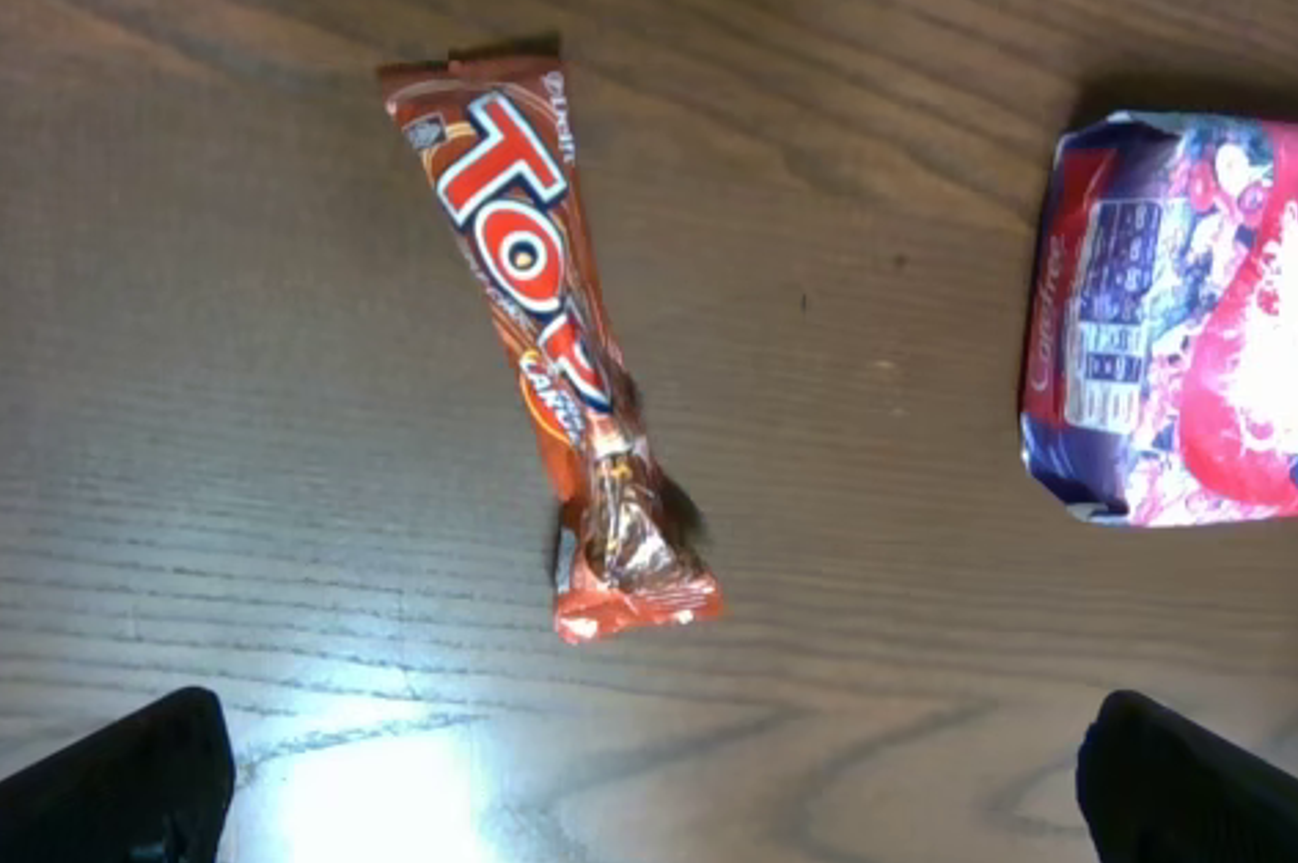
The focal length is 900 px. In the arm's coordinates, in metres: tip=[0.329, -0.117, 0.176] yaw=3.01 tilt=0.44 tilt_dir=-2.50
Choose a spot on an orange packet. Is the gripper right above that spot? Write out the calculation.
Orange packet: at (477, 105)
Where the gripper would land: (449, 446)
Error right in the picture ≈ 0.007 m
Error up in the picture ≈ 0.095 m
Picture right, in the arm's axes = (cos(yaw), sin(yaw)) = (cos(3.01), sin(3.01)) = (-0.991, 0.131)
Picture up, in the arm's axes = (-sin(yaw), cos(yaw)) = (-0.131, -0.991)
Move = error right · picture right + error up · picture up = 0.007 · (-0.991, 0.131) + 0.095 · (-0.131, -0.991) = (-0.019, -0.093) m
Target = tip + move = (0.329, -0.117) + (-0.019, -0.093) = (0.310, -0.210) m
Distance to move = √((-0.019)² + (-0.093)²) = 0.095 m
Lined up (within 0.02 m)? 0.095 ≥ 0.02, so no
